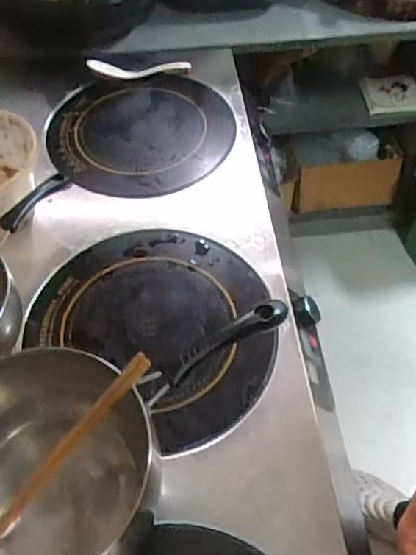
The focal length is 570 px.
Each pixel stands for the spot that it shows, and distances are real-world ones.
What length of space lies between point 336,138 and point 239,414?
99.0cm

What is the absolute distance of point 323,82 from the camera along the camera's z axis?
1.350 metres

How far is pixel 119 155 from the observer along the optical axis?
0.796 meters

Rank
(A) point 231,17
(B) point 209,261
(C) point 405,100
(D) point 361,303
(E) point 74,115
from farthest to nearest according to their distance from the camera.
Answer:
(D) point 361,303 > (C) point 405,100 > (A) point 231,17 > (E) point 74,115 > (B) point 209,261

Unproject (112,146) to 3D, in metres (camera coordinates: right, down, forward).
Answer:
(-0.139, -0.190, 0.813)

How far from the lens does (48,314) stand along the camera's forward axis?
65.6 cm

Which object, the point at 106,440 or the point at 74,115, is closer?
the point at 106,440

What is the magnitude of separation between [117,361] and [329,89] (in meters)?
0.975

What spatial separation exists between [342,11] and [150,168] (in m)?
0.450

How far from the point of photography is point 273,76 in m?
1.260

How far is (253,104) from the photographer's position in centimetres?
129.1

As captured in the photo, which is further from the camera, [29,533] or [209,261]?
[209,261]

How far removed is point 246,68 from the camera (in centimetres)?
119.5

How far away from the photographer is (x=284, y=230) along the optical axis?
1.580 meters

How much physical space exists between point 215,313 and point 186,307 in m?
0.036

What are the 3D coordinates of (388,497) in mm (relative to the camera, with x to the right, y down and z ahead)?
(365, 444, 1194)

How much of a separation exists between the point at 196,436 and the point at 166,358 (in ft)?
0.345

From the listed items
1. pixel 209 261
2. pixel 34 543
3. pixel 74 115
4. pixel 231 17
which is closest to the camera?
pixel 34 543

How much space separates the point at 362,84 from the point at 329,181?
26.1cm

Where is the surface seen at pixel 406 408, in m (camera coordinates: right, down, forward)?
(0.455, 0.299, 1.335)

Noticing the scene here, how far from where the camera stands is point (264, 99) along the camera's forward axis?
4.267 ft

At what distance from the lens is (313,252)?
1.584 metres

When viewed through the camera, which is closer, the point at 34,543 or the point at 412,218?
the point at 34,543
